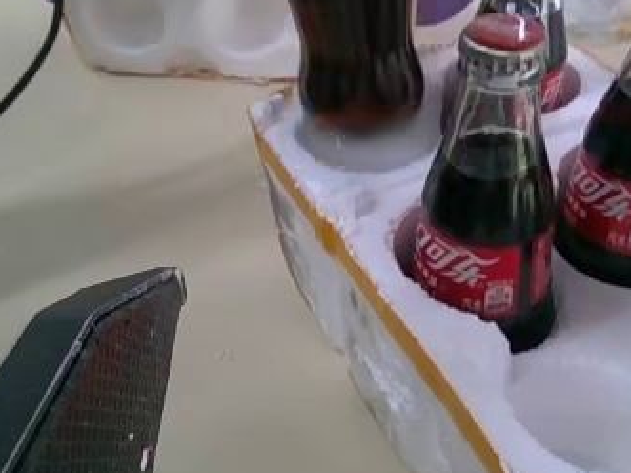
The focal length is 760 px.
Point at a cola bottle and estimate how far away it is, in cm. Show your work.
Location: (483, 246)
Opposite edges: (426, 184), (552, 182)
Span in pixels = √((552 - 426)² + (184 - 182)²) = 126 px
Real span ≈ 4.4 cm
Depth = focal length × real span / span in pixels = 760 × 4.4 / 126 = 26.5 cm
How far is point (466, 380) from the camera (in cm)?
24.5
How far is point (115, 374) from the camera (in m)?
0.076
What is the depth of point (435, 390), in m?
0.260
